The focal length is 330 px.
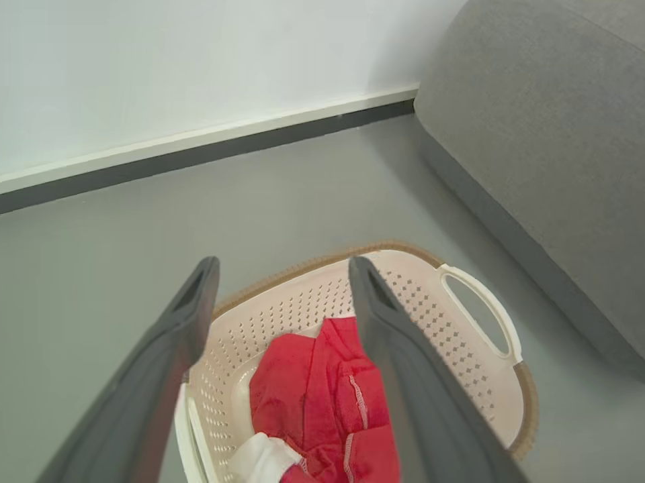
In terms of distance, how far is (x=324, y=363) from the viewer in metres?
0.38

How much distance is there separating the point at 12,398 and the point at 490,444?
49.6 cm

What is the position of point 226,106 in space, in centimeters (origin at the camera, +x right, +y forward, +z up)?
(-15.5, 52.3, 22.1)

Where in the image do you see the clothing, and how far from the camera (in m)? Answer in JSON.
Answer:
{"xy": [309, 396], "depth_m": 0.355}

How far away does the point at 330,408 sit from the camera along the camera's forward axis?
1.162 ft

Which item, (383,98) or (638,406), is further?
(383,98)

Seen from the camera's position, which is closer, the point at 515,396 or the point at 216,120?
the point at 515,396

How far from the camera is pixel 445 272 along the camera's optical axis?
0.36 metres

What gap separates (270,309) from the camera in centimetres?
34.5

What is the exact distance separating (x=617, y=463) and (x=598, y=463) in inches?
1.10

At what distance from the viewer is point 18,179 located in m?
0.42

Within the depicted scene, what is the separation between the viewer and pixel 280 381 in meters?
0.36

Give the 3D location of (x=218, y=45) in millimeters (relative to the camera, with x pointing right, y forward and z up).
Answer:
(-145, 446, 276)

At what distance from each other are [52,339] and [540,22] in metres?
0.71

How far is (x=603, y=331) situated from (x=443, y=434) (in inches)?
19.21

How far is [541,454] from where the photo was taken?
398 millimetres

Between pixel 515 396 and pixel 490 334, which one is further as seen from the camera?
pixel 490 334

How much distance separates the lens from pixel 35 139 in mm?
408
